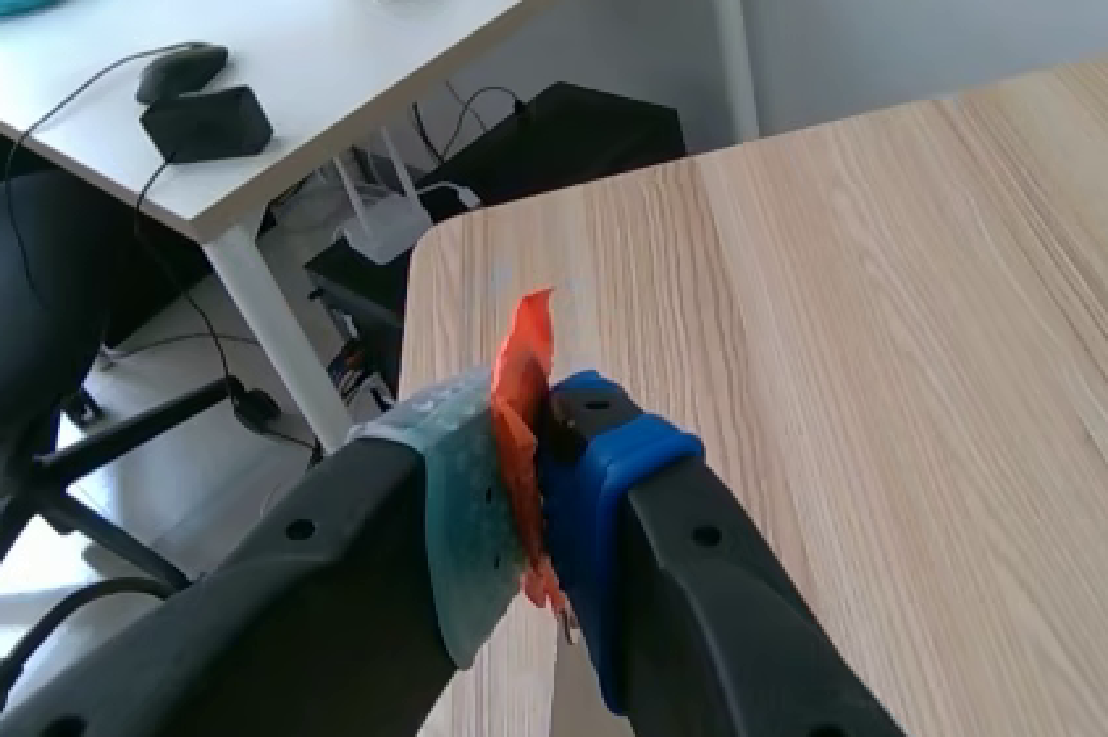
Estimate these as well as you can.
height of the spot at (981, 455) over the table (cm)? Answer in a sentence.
It's 0.0 cm up.

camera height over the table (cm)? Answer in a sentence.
The camera is at 39.0 cm.

